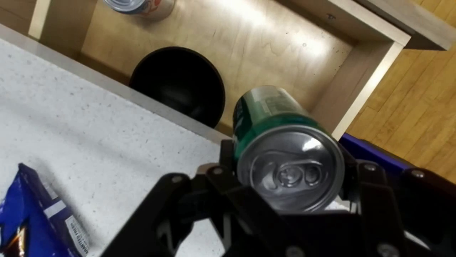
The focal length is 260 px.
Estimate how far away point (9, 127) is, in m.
0.25
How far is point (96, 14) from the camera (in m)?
0.35
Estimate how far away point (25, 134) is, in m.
0.25
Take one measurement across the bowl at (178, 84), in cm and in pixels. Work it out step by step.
Actual span ≈ 11.3 cm
Edge pixels: (142, 59), (225, 100)
Span in the image = √((225 − 142)² + (100 − 59)²) = 93 px
